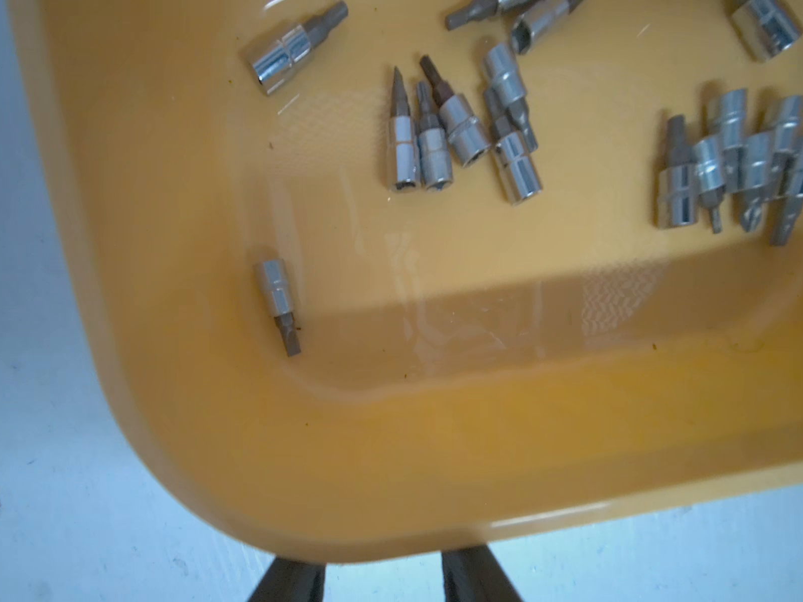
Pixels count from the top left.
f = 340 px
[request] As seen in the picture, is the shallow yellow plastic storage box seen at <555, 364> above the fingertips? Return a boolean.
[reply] True.
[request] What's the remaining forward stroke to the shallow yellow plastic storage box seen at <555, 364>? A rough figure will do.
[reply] Looks like 0.05 m.
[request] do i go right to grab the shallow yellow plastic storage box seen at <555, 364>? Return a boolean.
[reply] True
